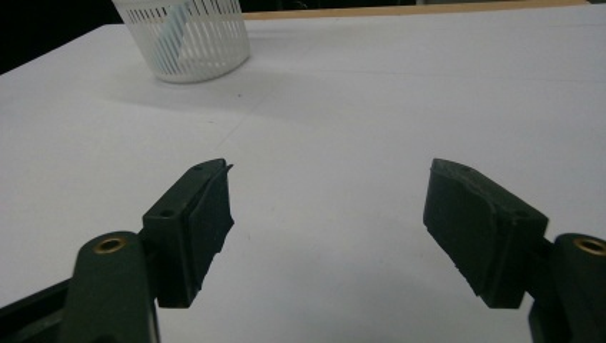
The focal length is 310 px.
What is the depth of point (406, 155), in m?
0.205
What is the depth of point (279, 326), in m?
0.140
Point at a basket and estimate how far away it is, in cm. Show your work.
Location: (186, 43)
Edges: (135, 42), (247, 42)
Span in pixels = 247 − 135 = 112 px
Physical span ≈ 11.9 cm
Distance = focal length × physical span / span in pixels = 310 × 11.9 / 112 = 32.9 cm
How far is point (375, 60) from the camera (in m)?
0.308
